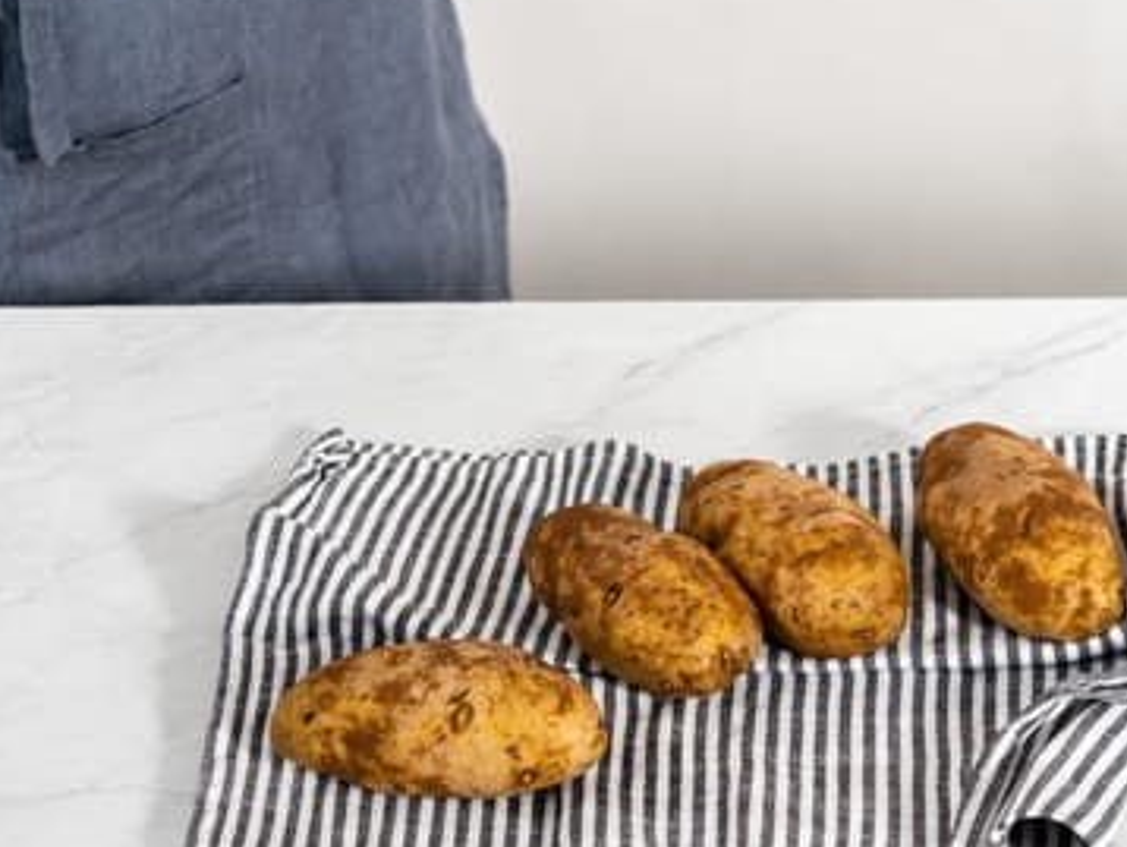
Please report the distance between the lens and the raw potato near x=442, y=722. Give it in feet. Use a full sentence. The raw potato near x=442, y=722 sits 4.5 feet from the camera.
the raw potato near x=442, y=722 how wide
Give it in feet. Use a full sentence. Side to side, the width of the raw potato near x=442, y=722 is about 0.2 feet.
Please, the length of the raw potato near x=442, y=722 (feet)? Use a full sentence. The overall length of the raw potato near x=442, y=722 works out to 0.4 feet.
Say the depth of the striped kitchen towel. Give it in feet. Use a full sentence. From the lens, the striped kitchen towel is about 4.6 feet away.
